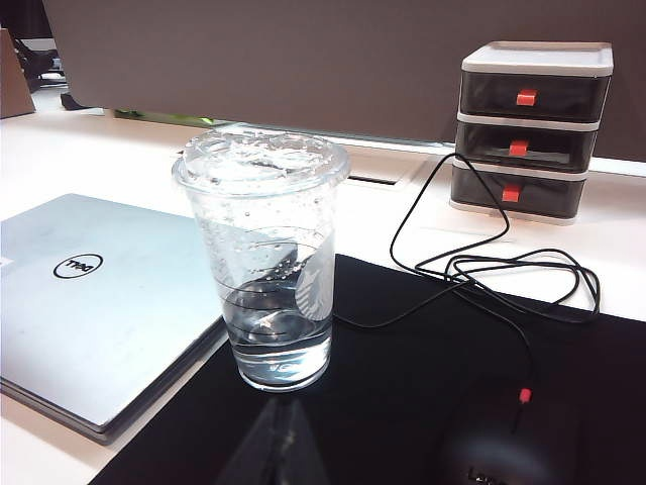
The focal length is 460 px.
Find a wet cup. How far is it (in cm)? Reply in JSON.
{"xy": [260, 191], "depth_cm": 21.5}
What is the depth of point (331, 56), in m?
0.68
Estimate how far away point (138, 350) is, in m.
0.31
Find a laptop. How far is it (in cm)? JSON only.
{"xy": [111, 305], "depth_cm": 35.3}
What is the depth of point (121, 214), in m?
0.50
